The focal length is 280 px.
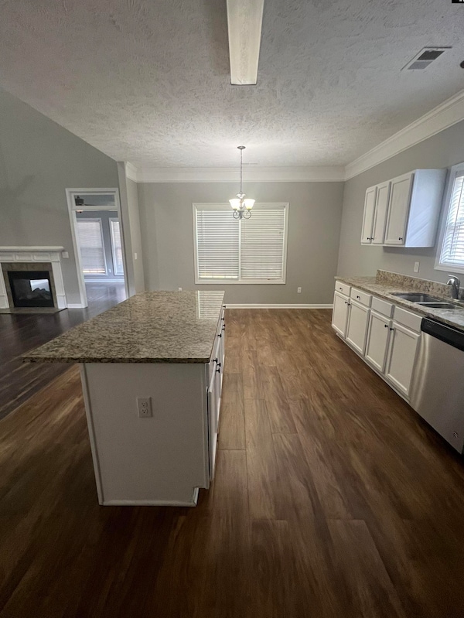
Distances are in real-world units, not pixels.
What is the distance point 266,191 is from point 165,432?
5.32 m

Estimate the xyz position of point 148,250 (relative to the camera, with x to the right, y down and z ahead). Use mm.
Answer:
(-1756, -1234, 6020)

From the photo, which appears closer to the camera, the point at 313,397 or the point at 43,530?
the point at 43,530

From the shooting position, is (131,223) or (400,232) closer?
(400,232)

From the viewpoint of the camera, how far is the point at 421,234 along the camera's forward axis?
3087 millimetres

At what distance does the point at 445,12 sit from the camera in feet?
5.50

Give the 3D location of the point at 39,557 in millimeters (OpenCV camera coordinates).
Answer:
(-920, 1192, 1326)

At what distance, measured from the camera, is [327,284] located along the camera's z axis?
6.09 meters

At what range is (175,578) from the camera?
1236 millimetres

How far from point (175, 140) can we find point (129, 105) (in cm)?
111

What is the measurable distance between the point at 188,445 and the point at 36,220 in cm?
653

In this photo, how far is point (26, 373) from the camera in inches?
125

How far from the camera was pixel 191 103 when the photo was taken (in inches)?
113

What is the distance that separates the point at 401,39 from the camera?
1.92 metres

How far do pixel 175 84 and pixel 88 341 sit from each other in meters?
2.35

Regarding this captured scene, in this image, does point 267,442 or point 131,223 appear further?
point 131,223

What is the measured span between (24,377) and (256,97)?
3.74 metres

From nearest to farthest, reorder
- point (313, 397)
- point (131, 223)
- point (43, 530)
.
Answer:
1. point (43, 530)
2. point (313, 397)
3. point (131, 223)

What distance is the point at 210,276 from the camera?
241 inches

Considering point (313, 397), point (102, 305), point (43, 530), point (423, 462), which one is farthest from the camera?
point (102, 305)

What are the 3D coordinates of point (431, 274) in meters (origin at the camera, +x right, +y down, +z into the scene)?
(2.24, -0.39, 3.16)

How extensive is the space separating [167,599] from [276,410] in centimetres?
153

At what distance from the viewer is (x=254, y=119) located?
326 cm
